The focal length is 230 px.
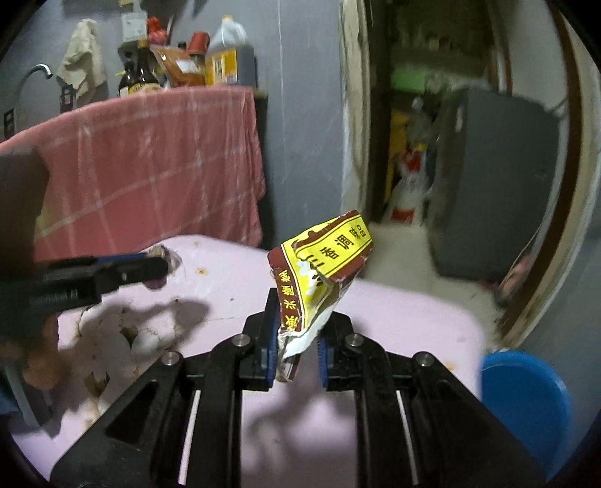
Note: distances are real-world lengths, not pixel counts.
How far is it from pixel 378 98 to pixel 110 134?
49.84 inches

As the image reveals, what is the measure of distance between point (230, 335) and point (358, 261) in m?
0.152

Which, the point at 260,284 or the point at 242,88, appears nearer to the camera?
the point at 260,284

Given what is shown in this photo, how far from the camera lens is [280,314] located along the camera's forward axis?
10.3 centimetres

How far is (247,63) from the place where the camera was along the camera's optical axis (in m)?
0.458

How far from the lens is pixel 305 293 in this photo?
0.087 meters

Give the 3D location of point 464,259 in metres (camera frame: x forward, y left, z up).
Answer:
(0.831, -0.754, -0.093)

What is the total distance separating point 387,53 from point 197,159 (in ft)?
4.294

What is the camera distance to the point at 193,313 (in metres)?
0.212

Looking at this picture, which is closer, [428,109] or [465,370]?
[465,370]

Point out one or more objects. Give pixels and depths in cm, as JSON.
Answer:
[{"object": "torn yellow-and-brown packet", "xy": [322, 266], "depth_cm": 8.8}]

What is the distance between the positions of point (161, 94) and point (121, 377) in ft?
1.279

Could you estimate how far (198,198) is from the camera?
0.419m

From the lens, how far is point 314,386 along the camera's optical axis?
5.64 inches

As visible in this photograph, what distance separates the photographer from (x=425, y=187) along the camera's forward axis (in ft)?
4.170

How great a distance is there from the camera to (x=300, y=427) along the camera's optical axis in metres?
0.115

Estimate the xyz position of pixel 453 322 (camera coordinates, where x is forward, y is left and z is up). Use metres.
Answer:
(0.174, -0.153, -0.081)

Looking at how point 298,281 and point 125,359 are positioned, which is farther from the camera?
point 125,359
